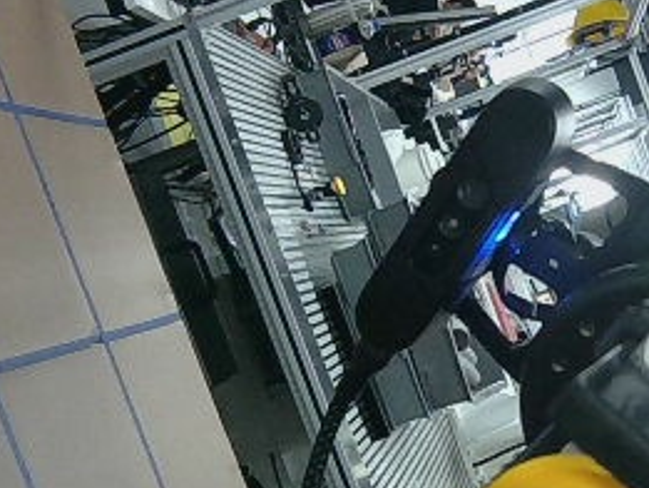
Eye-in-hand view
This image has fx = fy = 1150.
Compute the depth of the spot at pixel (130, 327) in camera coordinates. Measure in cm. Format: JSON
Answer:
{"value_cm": 125.9}
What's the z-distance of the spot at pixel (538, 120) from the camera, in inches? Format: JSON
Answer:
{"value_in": 11.9}
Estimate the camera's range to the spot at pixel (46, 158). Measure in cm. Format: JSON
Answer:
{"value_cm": 122.3}
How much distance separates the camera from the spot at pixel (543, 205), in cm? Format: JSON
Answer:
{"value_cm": 31.2}
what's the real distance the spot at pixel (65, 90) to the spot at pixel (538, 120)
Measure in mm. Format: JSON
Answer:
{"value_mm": 1098}
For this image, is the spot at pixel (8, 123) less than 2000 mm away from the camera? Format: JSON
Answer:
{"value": true}
